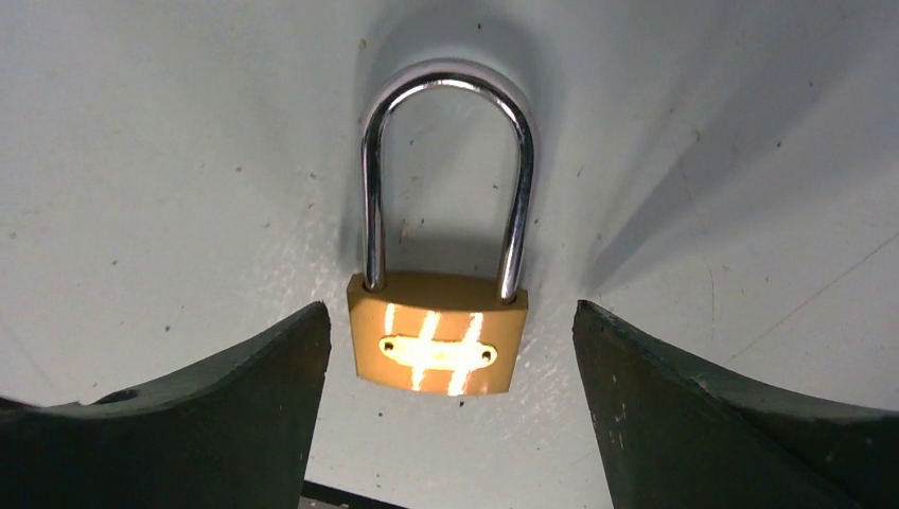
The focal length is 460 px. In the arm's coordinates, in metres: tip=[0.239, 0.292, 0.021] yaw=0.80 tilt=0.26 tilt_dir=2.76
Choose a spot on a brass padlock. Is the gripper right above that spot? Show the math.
Brass padlock: at (435, 322)
Going straight down, the gripper lands at: (451, 308)
Gap right in the picture ≈ -0.005 m
Gap up in the picture ≈ 0.002 m
Picture right, in the arm's axes = (cos(yaw), sin(yaw)) = (cos(0.80), sin(0.80)) = (0.697, 0.717)
Picture up, in the arm's axes = (-sin(yaw), cos(yaw)) = (-0.717, 0.697)
Move = gap right × picture right + gap up × picture up = -0.005 × (0.697, 0.717) + 0.002 × (-0.717, 0.697) = (-0.005, -0.002) m
Goal = tip + move = (0.239, 0.292) + (-0.005, -0.002) = (0.234, 0.290) m
Length of the move = √((-0.005)² + (-0.002)²) = 0.005 m
Lined up (within 0.02 m)? 0.005 < 0.02, so yes
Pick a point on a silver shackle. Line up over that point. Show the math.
Silver shackle: at (444, 73)
Going straight down, the gripper lands at: (451, 308)
Gap right in the picture ≈ -0.002 m
Gap up in the picture ≈ 0.073 m
Picture right, in the arm's axes = (cos(yaw), sin(yaw)) = (cos(0.80), sin(0.80)) = (0.697, 0.717)
Picture up, in the arm's axes = (-sin(yaw), cos(yaw)) = (-0.717, 0.697)
Move = gap right × picture right + gap up × picture up = -0.002 × (0.697, 0.717) + 0.073 × (-0.717, 0.697) = (-0.054, 0.049) m
Goal = tip + move = (0.239, 0.292) + (-0.054, 0.049) = (0.185, 0.341) m
Length of the move = √((-0.054)² + 0.049²) = 0.073 m
Already lined up (within 0.02 m)? 0.073 ≥ 0.02, so no
